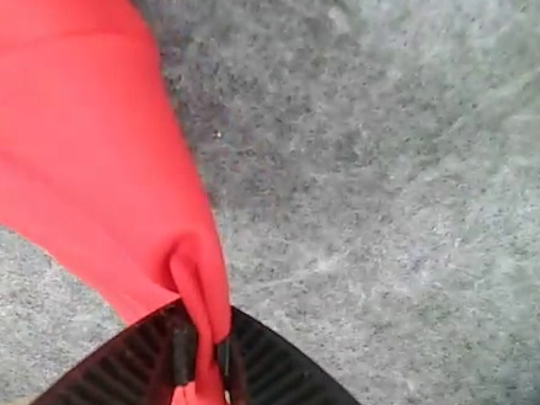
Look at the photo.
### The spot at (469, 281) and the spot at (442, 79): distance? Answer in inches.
2.9

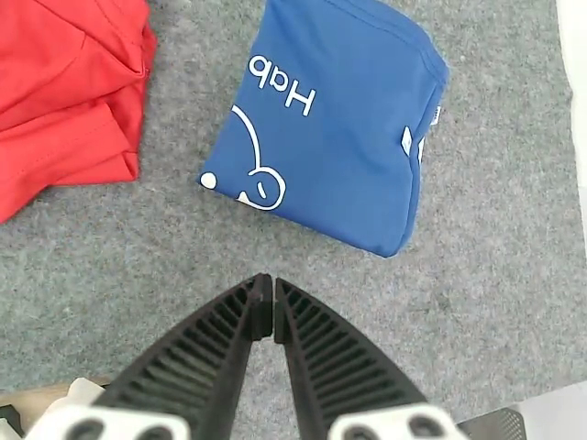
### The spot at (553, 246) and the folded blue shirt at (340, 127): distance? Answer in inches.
11.0

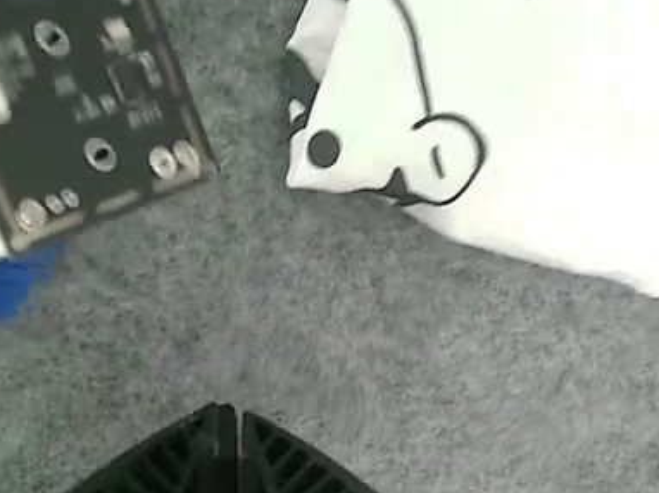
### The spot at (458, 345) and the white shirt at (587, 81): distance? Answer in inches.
3.7

